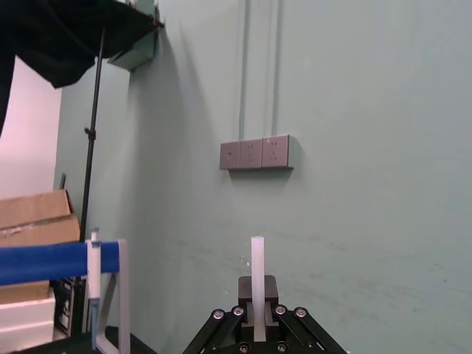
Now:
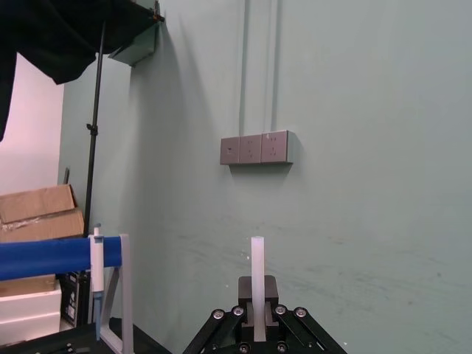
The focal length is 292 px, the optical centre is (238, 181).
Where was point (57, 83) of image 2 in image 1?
[55, 87]
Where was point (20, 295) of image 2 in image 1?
[12, 303]
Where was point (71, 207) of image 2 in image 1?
[67, 213]
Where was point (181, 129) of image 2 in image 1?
[180, 134]
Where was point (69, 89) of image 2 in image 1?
[67, 94]
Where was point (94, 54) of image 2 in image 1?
[94, 58]
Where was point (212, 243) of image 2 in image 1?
[211, 249]
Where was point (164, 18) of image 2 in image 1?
[163, 24]
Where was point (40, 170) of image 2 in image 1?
[36, 176]
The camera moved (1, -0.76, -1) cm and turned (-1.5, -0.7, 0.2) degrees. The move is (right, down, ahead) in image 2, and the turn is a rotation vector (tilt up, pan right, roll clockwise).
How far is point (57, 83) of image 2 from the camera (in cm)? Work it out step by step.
In image 1: (55, 87)
Lens distortion: small
Without the rotation = (55, 87) rotated by (1.5, 0.7, -0.2) degrees = (58, 80)
Parallax in y = 80 - 83 = -3 px, too small to triangulate
Estimated depth: about 113.2 cm
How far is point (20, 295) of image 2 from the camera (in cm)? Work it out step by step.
In image 1: (12, 303)
Lens distortion: small
Without the rotation = (12, 303) rotated by (1.5, 0.7, -0.2) degrees = (20, 294)
Parallax in y = 294 - 295 = -1 px, too small to triangulate
Estimated depth: about 145.9 cm
